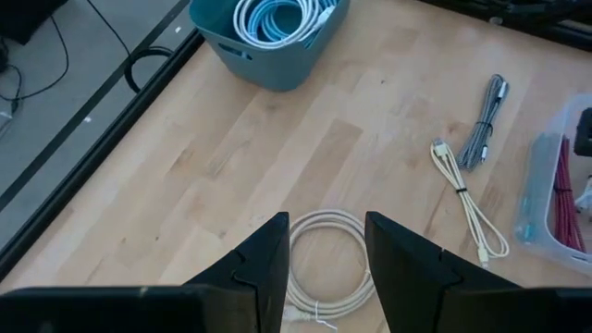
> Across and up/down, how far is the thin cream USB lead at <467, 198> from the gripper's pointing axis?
Right: 22 centimeters, down: 12 centimeters
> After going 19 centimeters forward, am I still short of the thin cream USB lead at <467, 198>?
Yes
